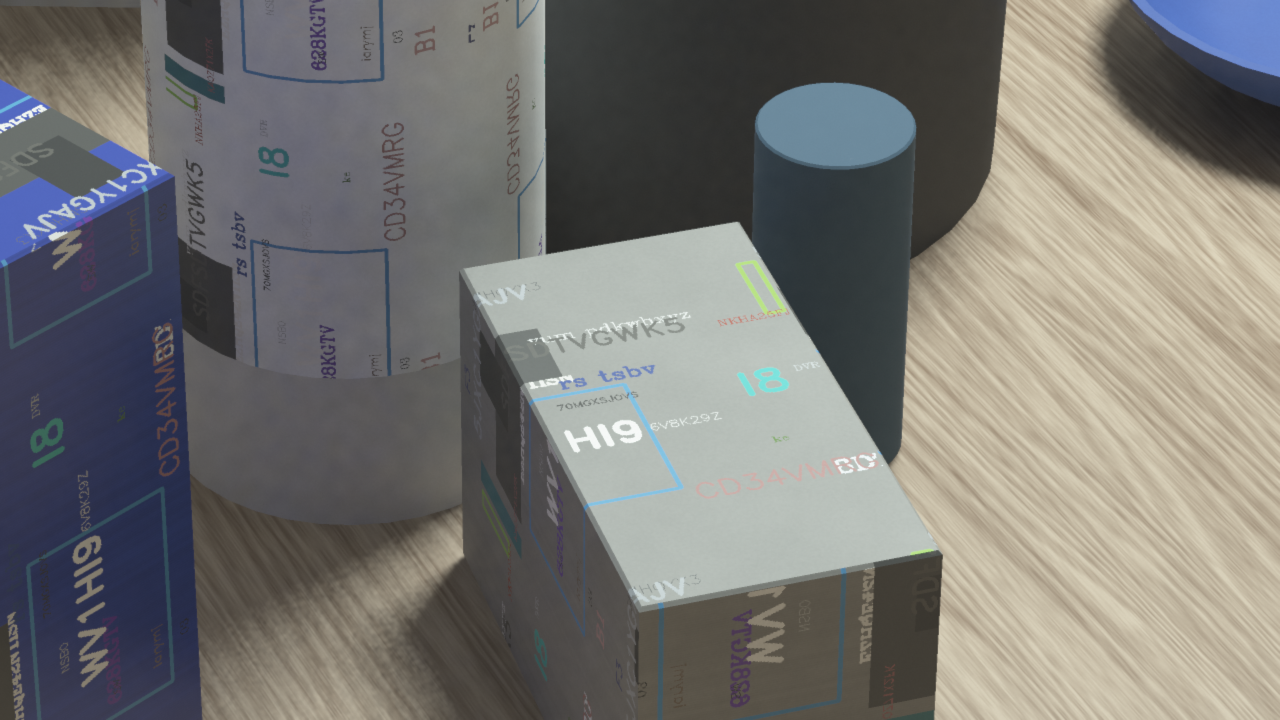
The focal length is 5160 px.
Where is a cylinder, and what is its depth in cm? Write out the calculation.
Location: (842, 235)
Opposite edges: (767, 268), (908, 275)
Apparent span = sqrt((908 - 767)^2 + (275 - 268)^2) = 141 px
Real span ≈ 3.2 cm
Distance = focal length * real span / apparent span = 5160 * 3.2 / 141 = 117.1 cm
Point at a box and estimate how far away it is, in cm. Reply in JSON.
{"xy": [683, 495], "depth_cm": 103.4}
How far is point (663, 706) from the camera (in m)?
1.020
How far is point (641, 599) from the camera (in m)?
1.006
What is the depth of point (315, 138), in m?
1.096
